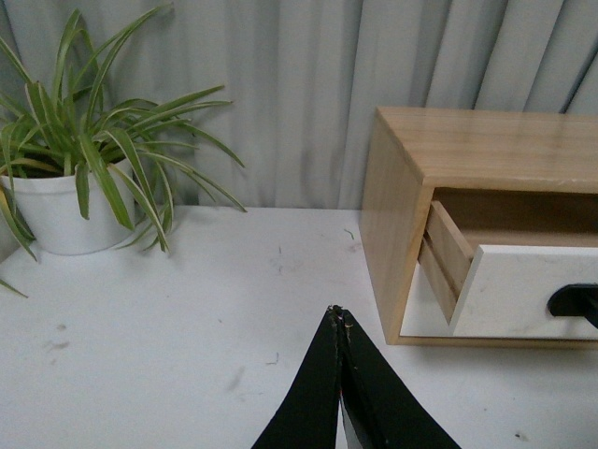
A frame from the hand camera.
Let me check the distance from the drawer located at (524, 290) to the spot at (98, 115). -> 62.3 centimetres
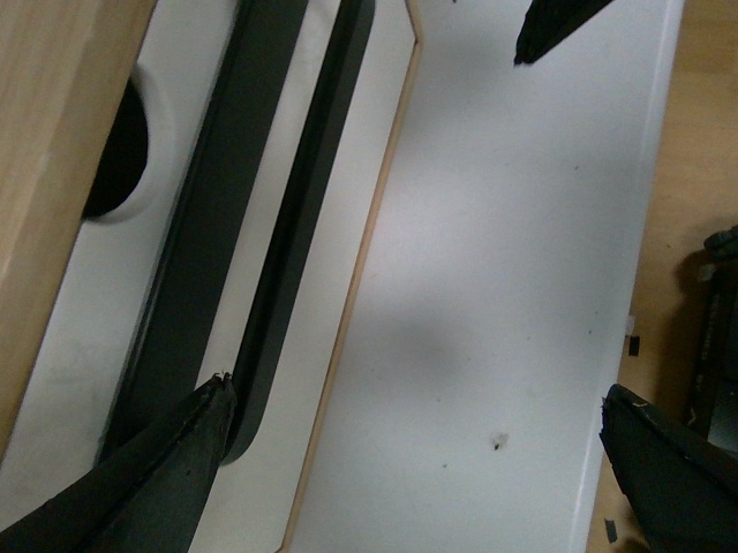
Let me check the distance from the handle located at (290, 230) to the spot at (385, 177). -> 15.5 centimetres
